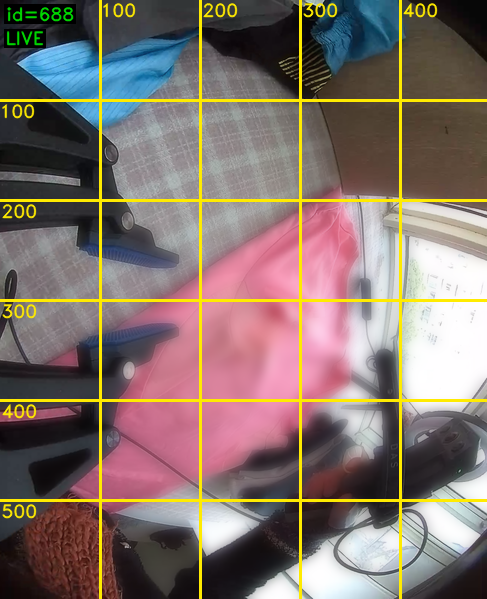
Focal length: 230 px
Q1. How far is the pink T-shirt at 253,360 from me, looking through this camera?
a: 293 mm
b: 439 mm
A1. a: 293 mm

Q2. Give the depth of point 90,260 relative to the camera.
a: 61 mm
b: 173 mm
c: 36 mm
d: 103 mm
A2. b: 173 mm

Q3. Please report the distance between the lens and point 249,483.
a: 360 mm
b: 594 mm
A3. a: 360 mm

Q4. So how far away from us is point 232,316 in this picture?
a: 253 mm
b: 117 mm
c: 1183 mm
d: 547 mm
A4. a: 253 mm

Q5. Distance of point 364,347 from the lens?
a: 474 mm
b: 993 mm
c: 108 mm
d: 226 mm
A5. a: 474 mm

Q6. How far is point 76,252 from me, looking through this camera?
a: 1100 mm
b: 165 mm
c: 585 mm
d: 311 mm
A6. b: 165 mm

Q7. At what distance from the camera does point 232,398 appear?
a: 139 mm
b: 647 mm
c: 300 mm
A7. c: 300 mm

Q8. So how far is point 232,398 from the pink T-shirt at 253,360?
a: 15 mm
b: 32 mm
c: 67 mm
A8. c: 67 mm

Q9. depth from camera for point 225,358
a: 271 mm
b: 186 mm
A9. a: 271 mm

